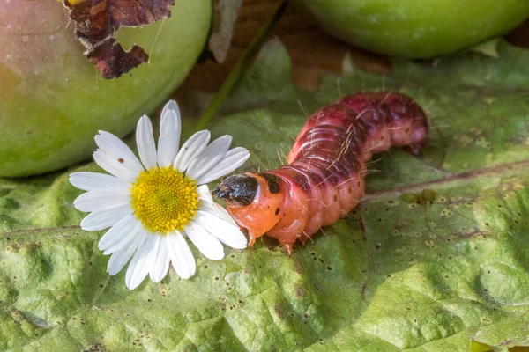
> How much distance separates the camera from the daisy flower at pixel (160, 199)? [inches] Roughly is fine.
9 inches
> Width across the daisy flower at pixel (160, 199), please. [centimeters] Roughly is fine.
4 centimeters
